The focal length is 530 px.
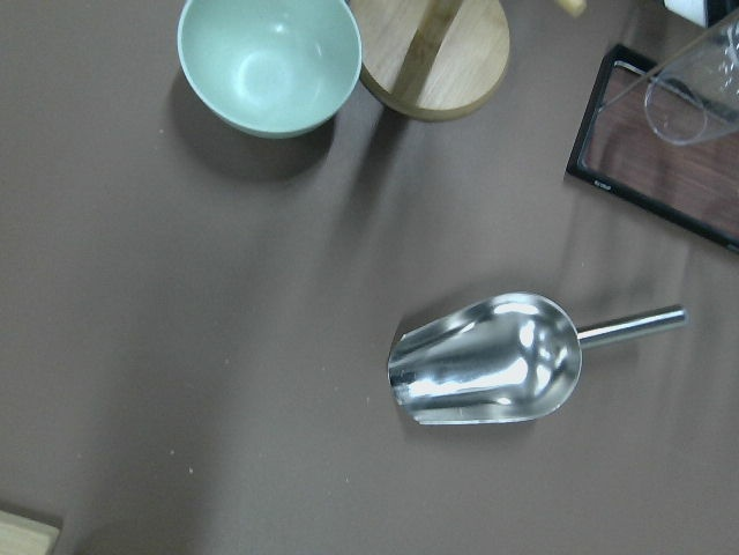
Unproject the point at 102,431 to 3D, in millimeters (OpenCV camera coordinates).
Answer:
(-198, 115, 392)

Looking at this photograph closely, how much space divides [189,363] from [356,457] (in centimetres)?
14.9

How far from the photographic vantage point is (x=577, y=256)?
0.480 m

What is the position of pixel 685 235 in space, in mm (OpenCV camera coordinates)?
(296, -38, 502)

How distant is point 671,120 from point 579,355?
262mm

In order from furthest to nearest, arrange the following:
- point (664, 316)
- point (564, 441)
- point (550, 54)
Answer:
point (550, 54)
point (564, 441)
point (664, 316)

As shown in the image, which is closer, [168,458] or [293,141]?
[168,458]

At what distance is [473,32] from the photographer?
1.583 feet

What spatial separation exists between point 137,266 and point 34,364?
0.331 feet

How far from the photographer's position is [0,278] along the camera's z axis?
0.393 metres

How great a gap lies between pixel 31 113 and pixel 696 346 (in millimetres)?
599

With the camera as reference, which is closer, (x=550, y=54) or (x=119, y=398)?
(x=119, y=398)

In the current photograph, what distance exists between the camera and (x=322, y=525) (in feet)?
1.349

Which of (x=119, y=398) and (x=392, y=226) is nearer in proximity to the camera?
(x=119, y=398)

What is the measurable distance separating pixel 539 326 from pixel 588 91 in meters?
0.240

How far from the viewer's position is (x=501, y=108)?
19.15 inches

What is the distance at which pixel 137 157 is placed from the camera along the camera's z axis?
0.423 metres

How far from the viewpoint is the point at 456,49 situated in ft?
1.565

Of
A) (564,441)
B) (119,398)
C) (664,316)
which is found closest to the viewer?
(119,398)

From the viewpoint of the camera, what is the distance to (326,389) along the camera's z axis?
426 mm

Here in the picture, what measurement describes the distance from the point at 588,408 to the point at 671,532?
130 millimetres

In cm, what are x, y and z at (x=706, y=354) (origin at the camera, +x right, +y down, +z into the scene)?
(30.9, 7.2, 49.1)

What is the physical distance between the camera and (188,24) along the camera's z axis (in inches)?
15.37
